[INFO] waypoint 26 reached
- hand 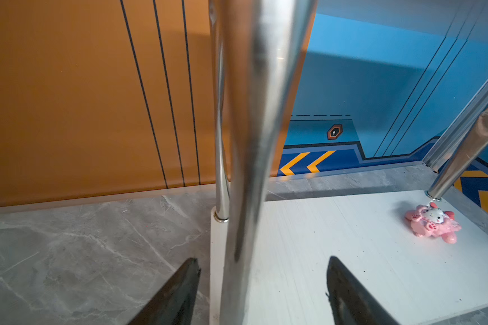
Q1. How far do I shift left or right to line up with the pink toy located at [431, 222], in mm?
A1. right by 288 mm

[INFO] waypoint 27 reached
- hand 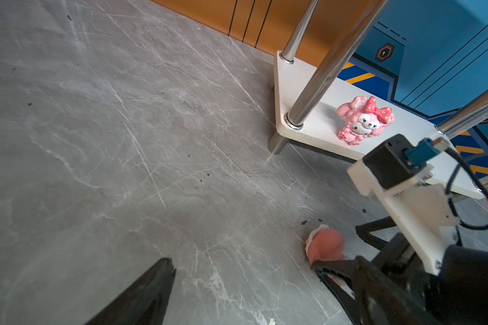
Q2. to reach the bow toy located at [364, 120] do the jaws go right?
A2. yes

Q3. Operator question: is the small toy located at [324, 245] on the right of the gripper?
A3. yes

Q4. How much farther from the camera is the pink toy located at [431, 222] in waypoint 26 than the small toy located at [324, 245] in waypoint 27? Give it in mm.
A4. 94 mm

